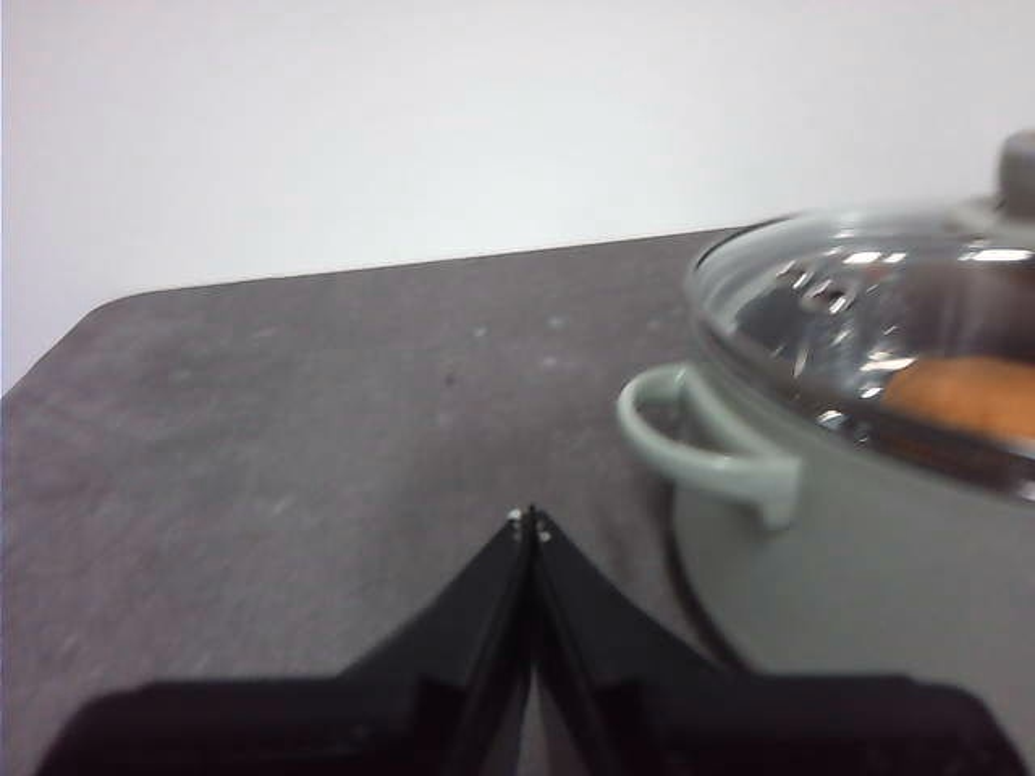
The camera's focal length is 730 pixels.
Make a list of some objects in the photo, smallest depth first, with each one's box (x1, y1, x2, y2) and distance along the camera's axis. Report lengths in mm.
1. gray cooking pot: [618, 133, 1035, 765], 212 mm
2. orange food item: [881, 357, 1035, 441], 293 mm

